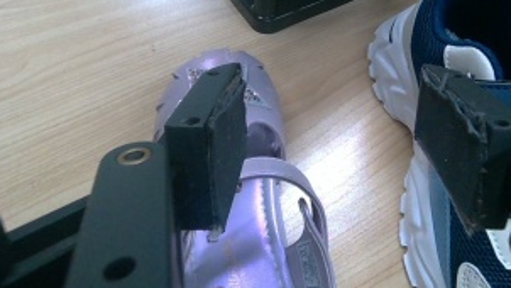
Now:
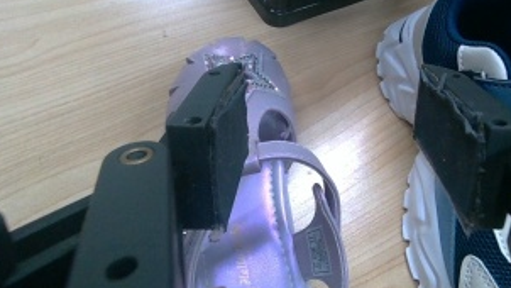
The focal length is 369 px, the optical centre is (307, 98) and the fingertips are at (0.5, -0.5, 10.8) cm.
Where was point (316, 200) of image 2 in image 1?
[303, 216]
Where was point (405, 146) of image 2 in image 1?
[400, 149]
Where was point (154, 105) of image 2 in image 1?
[144, 122]
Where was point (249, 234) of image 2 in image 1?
[241, 249]
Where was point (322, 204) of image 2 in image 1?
[307, 219]
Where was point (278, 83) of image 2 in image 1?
[264, 94]
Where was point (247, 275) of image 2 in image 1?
out of view
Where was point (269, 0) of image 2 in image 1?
[257, 7]
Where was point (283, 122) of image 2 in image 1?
[272, 133]
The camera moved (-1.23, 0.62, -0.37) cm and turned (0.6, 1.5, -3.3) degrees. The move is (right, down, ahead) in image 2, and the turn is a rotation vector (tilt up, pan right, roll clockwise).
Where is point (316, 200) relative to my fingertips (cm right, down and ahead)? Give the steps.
Same point in image 1: (303, 216)
Lens distortion: small
With the camera's turn undone = (303, 216) rotated by (-0.6, -1.5, 3.3) degrees = (286, 220)
Shift in x = 286 - 316 = -30 px
Pixels from centre = 286 - 307 = -21 px
Depth = (focal length · move right - pixels from centre · move ahead) / shift = (369 · (-1.23) - (-21) · (-0.37)) / (-30) = (-453.87 - 7.77) / (-30) = -461.64 / (-30) = 15.4 cm
Right of the camera = (x - centre x) · depth / focal length = (316 - 307) · 15.4 / 369 = 0.4 cm
Down from the camera = (y - centre y) · depth / focal length = (200 - 98) · 15.4 / 369 = 4.3 cm
Offset = (right, down, depth) - fingertips = (0.4, 4.3, 15.4) - (0.5, -0.5, 10.8) = (-0.1, 4.8, 4.6) cm
Would the fingertips close on that exact spot? no
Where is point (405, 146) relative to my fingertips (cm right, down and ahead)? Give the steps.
Same point in image 1: (400, 149)
Lens distortion: small
With the camera's turn undone = (400, 149) rotated by (-0.6, -1.5, 3.3) degrees = (387, 158)
Shift in x = 387 - 405 = -18 px
Pixels from centre = 387 - 307 = 80 px
Depth = (focal length · move right - pixels from centre · move ahead) / shift = (369 · (-1.23) - 80 · (-0.37)) / (-18) = (-453.87 - (-29.6)) / (-18) = -424.27 / (-18) = 23.6 cm
Right of the camera = (x - centre x) · depth / focal length = (405 - 307) · 23.6 / 369 = 6.3 cm
Down from the camera = (y - centre y) · depth / focal length = (146 - 98) · 23.6 / 369 = 3.1 cm
Offset = (right, down, depth) - fingertips = (6.3, 3.1, 23.6) - (0.5, -0.5, 10.8) = (5.8, 3.6, 12.8) cm
Would the fingertips close on that exact spot? no
